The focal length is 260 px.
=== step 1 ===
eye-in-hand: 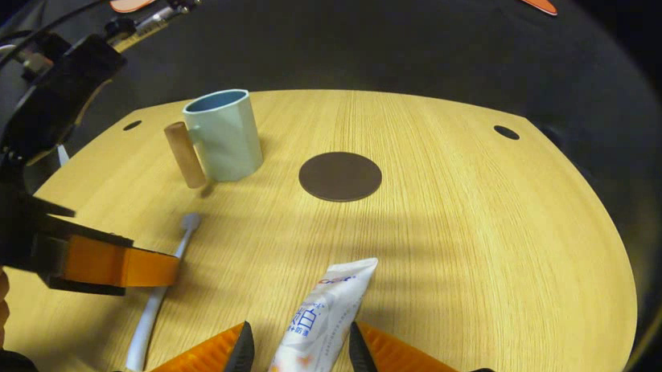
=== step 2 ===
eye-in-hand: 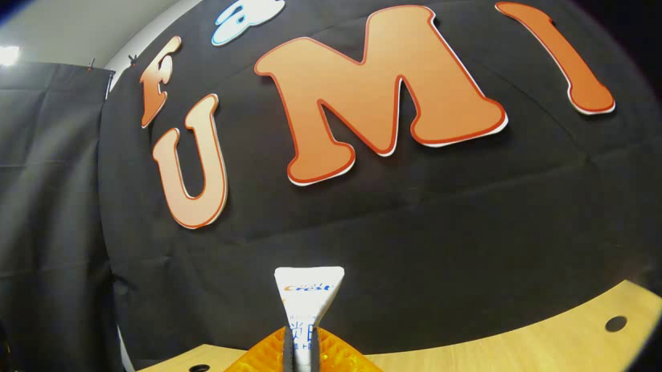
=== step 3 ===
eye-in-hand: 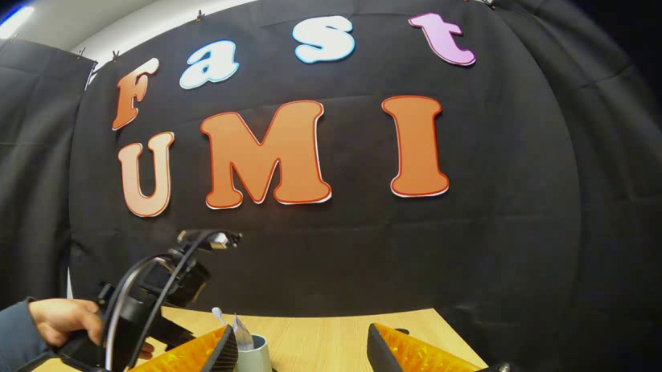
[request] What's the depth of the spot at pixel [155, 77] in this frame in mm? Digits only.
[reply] 749
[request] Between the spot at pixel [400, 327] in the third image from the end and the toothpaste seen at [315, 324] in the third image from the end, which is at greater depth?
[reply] spot at pixel [400, 327] in the third image from the end
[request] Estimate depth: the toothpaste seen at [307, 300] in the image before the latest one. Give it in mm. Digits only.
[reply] 146
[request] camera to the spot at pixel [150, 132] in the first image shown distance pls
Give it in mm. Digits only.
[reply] 450
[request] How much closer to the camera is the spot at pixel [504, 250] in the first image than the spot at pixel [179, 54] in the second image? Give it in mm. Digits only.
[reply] 396
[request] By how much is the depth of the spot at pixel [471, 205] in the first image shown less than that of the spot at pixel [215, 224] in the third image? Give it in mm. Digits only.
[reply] 417
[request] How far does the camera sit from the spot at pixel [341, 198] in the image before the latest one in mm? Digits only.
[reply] 403
